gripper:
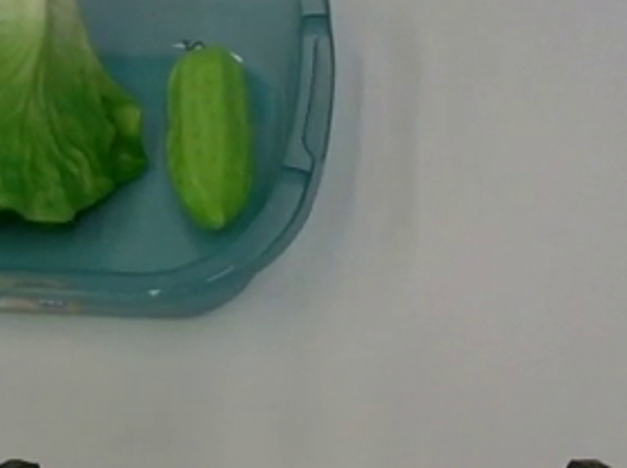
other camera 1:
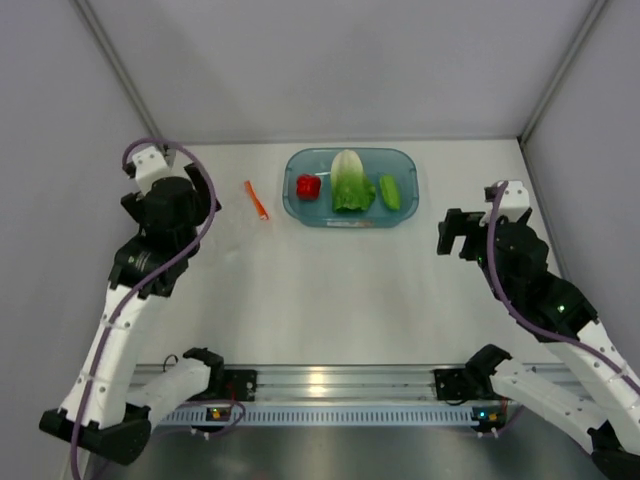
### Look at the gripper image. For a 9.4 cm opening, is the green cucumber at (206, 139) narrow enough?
Yes.

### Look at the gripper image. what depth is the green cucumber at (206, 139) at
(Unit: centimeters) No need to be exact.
48 cm.

